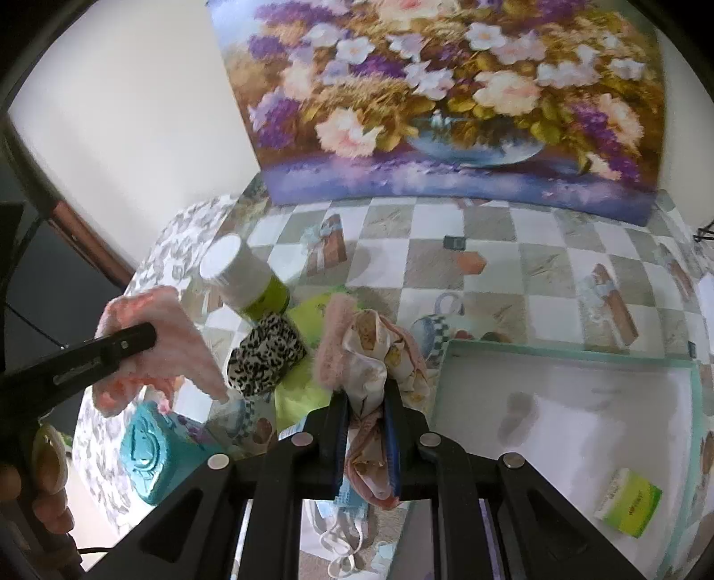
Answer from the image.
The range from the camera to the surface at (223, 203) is 48.9 centimeters.
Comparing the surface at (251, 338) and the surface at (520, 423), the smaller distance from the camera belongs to the surface at (520, 423).
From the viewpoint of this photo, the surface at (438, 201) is 32.3 centimeters away.
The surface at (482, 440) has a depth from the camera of 18.2 centimeters.
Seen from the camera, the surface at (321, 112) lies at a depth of 27.7 centimeters.
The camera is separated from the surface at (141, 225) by 68.4 centimeters.
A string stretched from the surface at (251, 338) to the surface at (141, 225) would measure 85.4 centimeters.
